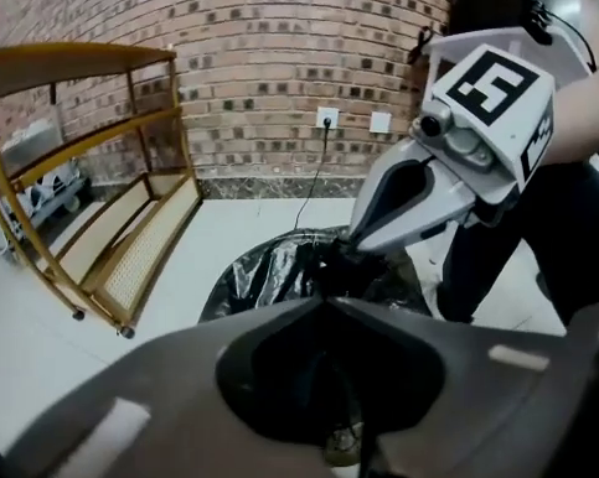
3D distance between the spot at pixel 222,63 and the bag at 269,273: 795 mm
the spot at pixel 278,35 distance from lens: 445 mm
